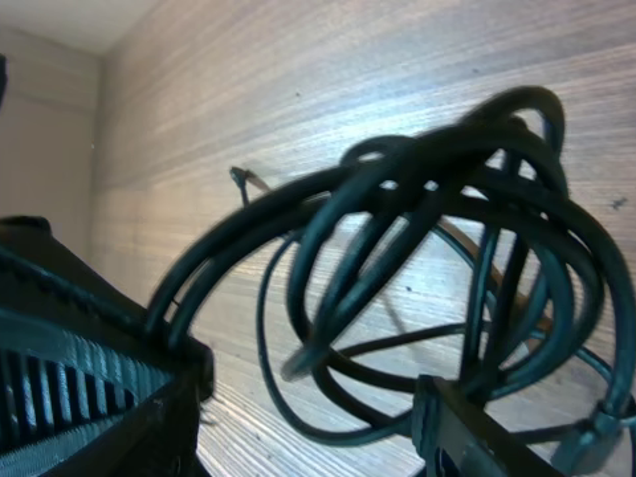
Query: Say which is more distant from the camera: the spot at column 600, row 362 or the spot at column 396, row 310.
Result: spot at column 396, row 310
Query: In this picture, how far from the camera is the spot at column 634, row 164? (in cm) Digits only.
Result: 20.5
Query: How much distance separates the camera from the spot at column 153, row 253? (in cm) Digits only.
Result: 61.5
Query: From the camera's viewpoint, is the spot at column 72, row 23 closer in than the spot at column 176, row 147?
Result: No.
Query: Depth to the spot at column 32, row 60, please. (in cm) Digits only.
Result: 76.8
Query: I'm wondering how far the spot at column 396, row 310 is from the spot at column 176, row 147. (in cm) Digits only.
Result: 40.5
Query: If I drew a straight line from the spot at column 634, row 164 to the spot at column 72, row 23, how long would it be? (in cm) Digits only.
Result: 83.3
